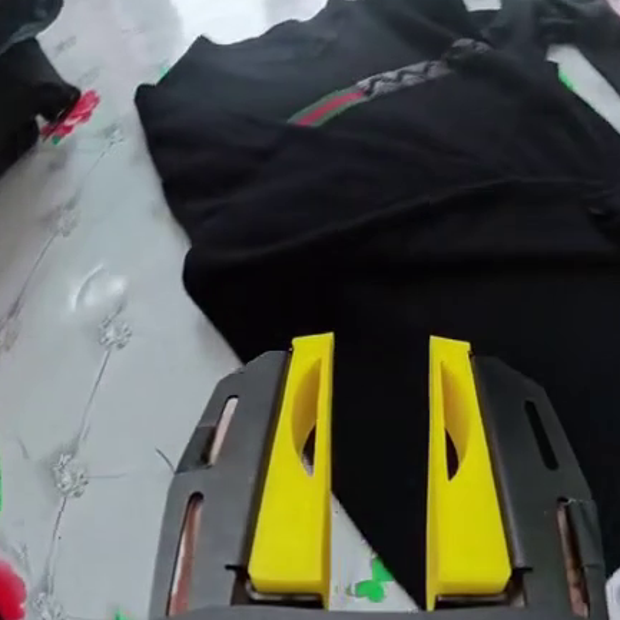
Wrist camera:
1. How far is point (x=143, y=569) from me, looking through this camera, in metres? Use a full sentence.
Measured from the camera, point (x=143, y=569) is 0.280 m away.
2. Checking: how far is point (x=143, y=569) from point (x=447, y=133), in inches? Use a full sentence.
The segment joining point (x=143, y=569) and point (x=447, y=133) has a length of 20.6 in.
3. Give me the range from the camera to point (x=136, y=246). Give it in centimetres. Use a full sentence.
Relative to the camera, point (x=136, y=246) sits at a depth of 38.8 cm.
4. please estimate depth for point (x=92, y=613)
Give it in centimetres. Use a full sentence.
In camera coordinates, point (x=92, y=613) has a depth of 26.5 cm.
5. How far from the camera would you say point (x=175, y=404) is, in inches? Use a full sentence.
The depth of point (x=175, y=404) is 13.0 in.
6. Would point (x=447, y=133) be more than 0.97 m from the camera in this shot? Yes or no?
no
